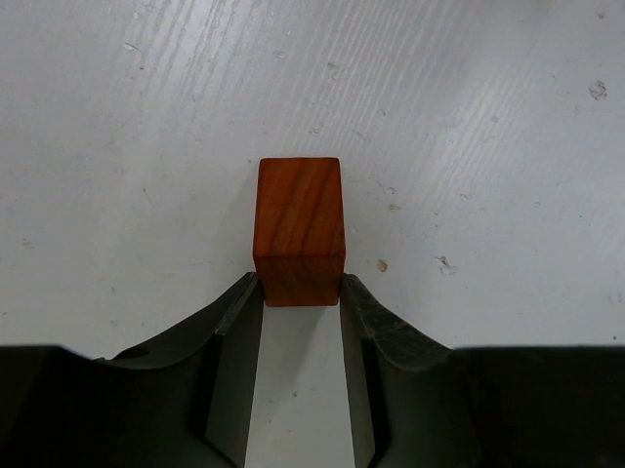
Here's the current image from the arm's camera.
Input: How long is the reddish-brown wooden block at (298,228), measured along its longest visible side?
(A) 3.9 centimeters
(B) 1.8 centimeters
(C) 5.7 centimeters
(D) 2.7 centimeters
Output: C
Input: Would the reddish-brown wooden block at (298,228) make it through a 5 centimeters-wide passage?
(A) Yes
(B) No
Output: A
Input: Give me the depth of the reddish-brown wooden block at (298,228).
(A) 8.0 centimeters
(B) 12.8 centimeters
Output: B
